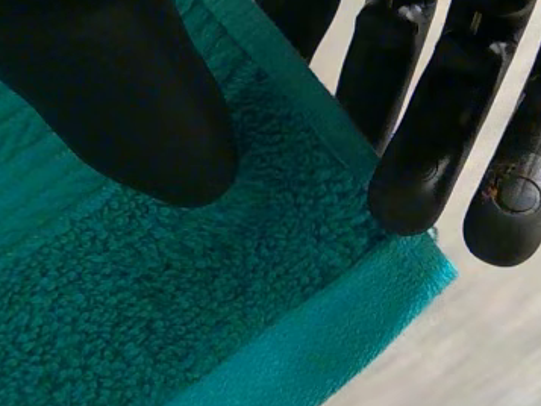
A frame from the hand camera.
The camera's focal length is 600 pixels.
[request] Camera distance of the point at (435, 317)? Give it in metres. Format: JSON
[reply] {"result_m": 0.596}
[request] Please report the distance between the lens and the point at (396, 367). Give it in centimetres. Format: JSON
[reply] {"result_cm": 58.6}
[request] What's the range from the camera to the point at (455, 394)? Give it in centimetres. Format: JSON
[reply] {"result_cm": 58.5}
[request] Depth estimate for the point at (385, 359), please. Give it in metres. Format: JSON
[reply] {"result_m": 0.587}
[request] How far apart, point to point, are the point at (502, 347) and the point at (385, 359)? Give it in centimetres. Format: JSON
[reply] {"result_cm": 12.5}
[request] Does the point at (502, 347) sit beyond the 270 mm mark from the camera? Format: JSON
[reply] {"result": true}
